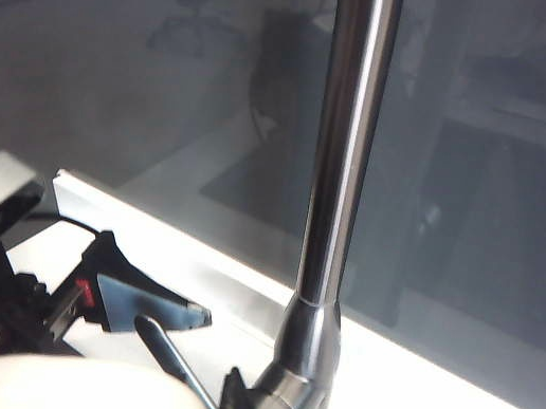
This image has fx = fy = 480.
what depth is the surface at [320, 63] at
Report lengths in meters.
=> 0.282m.
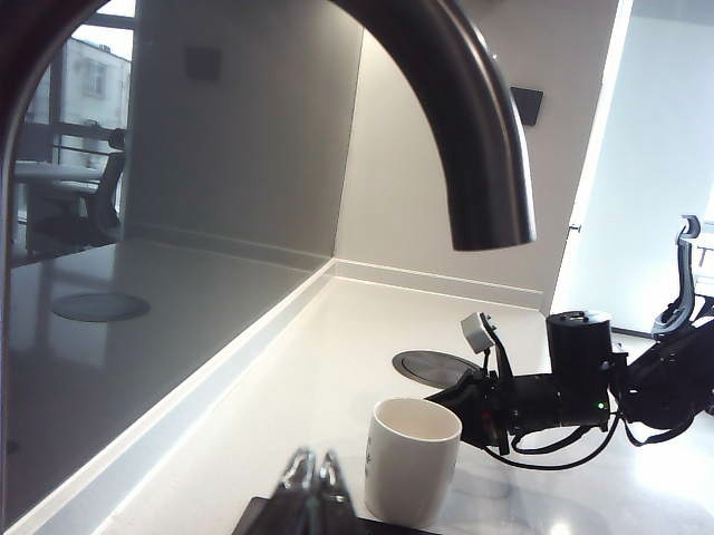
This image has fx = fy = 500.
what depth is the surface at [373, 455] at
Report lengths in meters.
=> 0.475m.
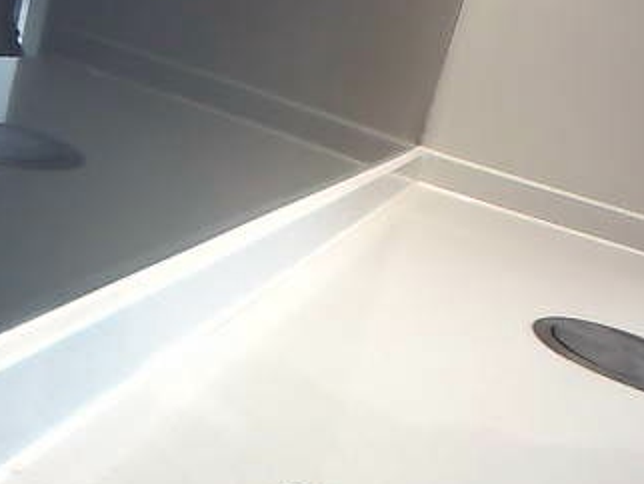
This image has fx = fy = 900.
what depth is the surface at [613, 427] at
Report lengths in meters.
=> 0.604m.
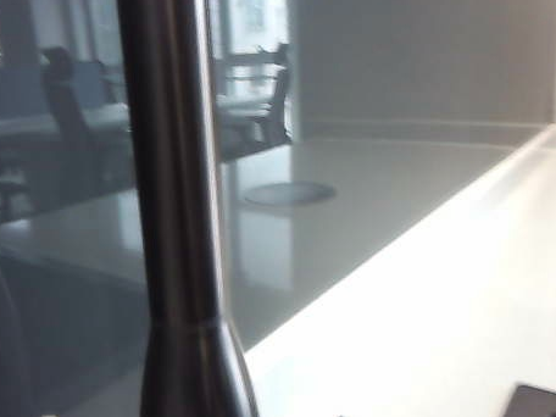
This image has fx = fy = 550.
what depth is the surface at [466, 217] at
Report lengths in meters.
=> 0.639m.
